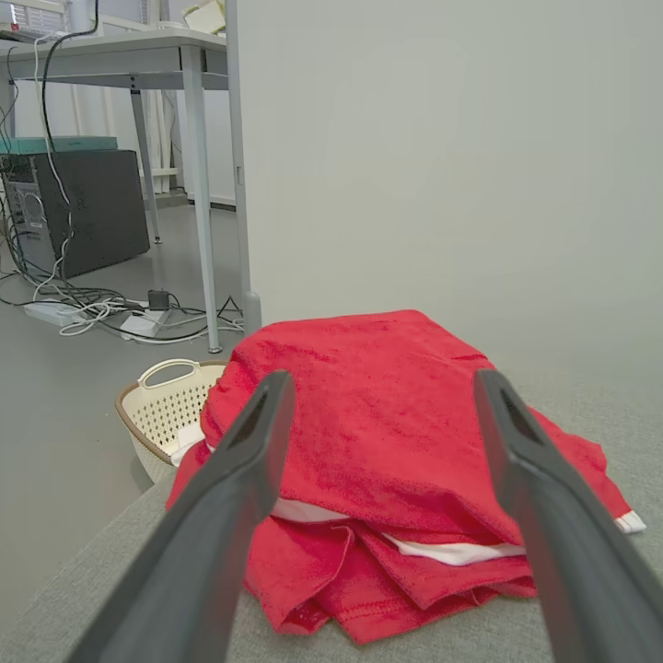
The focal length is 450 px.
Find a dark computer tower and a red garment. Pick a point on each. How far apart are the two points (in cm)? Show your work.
Dark computer tower: pixel (97, 171), depth ≈ 161.9 cm
Red garment: pixel (388, 466), depth ≈ 23.4 cm
Difference in the image plane ≈ 129.6 cm
Depth difference = 161.9 - 23.4 = 138.5 cm
Total distance = √(difference in the image plane² + depth difference²) = √(129.6² + 138.5²) = 189.7 cm
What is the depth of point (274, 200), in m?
0.888
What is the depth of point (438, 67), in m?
0.693
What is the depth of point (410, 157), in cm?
76.1
